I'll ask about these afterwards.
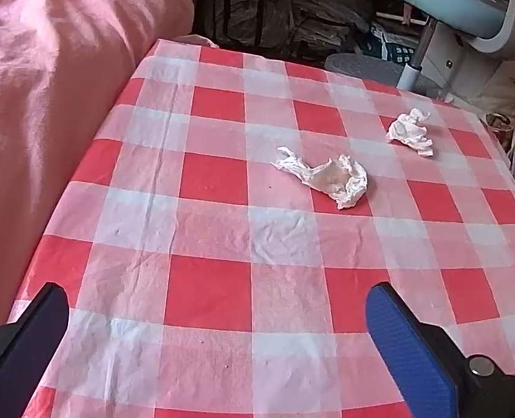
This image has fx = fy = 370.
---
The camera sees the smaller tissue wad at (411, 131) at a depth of 15.8 inches.
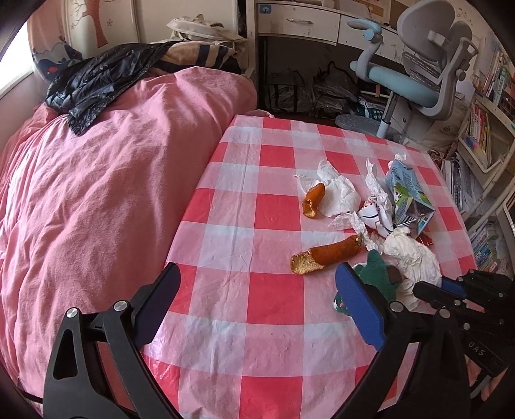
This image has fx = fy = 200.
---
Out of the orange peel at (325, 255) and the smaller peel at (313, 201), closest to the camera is the orange peel.
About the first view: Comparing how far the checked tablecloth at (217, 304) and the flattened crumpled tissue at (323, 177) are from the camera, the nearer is the checked tablecloth.
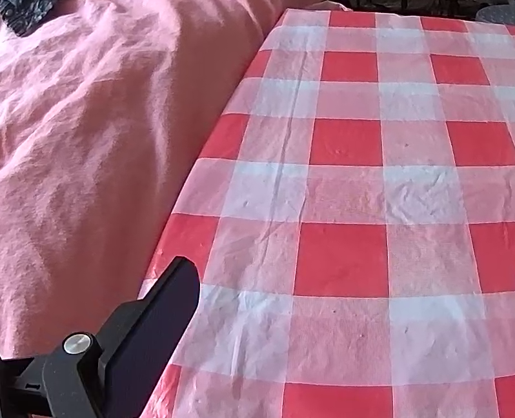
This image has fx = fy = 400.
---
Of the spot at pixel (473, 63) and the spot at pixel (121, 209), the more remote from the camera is the spot at pixel (473, 63).
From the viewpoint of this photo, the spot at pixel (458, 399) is 6.8 inches away.
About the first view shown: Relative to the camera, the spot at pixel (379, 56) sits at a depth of 55.1 inches.
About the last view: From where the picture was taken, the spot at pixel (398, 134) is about 11.8 inches away.
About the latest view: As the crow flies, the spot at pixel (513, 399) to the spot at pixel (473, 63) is 13.0 inches.
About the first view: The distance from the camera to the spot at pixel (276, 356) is 8.8 inches.
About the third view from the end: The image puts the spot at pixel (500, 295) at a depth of 11.4 inches.
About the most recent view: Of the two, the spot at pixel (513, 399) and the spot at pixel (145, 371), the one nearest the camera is the spot at pixel (145, 371).
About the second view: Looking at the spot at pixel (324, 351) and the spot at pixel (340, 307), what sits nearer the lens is the spot at pixel (324, 351).
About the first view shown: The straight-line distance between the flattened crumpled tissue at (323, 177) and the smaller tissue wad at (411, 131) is 6.3 inches.
